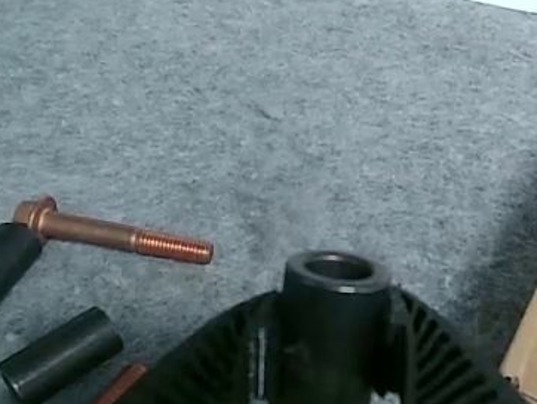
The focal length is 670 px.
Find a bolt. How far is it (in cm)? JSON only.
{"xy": [39, 214], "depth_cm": 25.4}
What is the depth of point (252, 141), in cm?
31.8
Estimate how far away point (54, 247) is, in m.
0.258
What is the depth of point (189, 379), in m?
0.097
